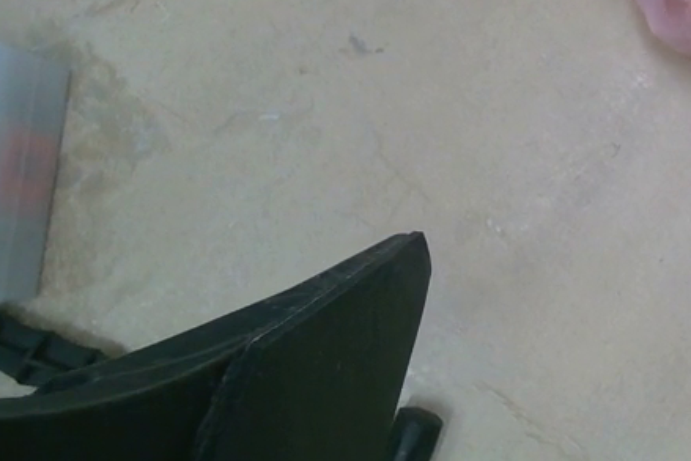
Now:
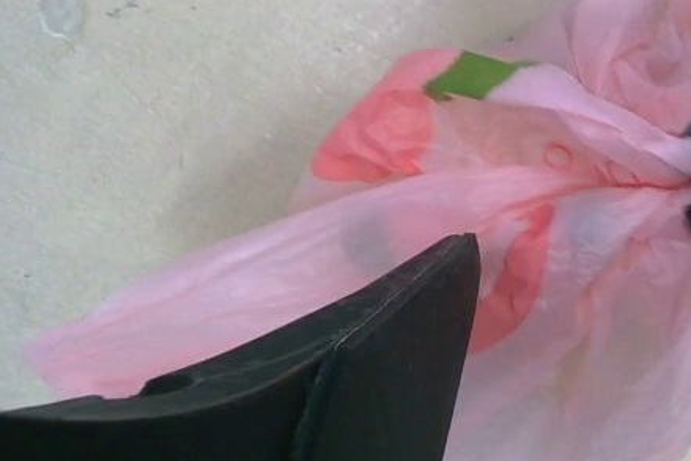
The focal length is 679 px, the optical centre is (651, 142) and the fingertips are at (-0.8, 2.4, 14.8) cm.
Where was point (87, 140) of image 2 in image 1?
[435, 41]
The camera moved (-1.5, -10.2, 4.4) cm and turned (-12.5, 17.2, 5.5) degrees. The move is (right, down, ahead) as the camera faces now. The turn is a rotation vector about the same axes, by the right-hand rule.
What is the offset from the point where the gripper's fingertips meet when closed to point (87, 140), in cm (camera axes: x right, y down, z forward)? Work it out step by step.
Match in image 1: (435, 41)
Lens distortion: small
Corrected for the turn = (435, 41) rotated by (12.5, -17.2, -5.5) degrees = (134, -113)
Shift in y = -113 - 140 = -253 px
Pixels from centre = -113 - 142 = -255 px
Depth = (focal length * move down - pixels from centre * move ahead) / shift = (679 * (-10.2) - (-255) * 4.4) / (-253) = (-6925.8 - (-1122)) / (-253) = -5803.8 / (-253) = 22.9 cm
Right of the camera ≈ -19.3 cm
Down from the camera ≈ -0.1 cm
Offset = (right, down, depth) - fingertips = (-19.3, -0.1, 22.9) - (-0.8, 2.4, 14.8) = (-18.5, -2.5, 8.1) cm
Would the fingertips close on that exact spot? no
